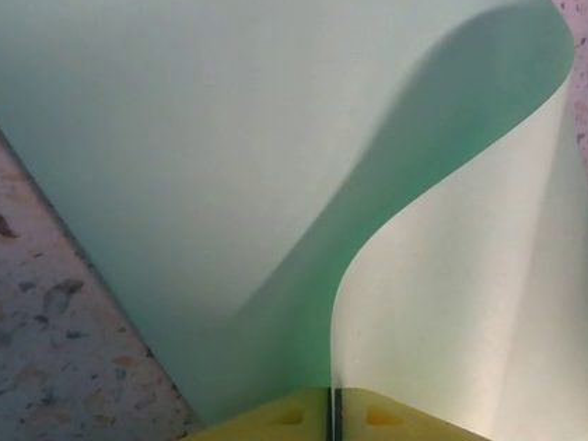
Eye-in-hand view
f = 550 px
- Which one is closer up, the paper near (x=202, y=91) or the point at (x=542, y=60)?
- The paper near (x=202, y=91), I think.
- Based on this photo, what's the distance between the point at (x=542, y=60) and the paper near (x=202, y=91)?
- The distance is about 7.1 cm.
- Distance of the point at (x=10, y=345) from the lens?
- Maybe 7.6 cm.
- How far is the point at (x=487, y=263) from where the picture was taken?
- That's 11.0 cm.
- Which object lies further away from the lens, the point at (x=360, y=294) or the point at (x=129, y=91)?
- That's the point at (x=360, y=294).
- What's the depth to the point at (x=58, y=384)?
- Looks like 7.9 cm.
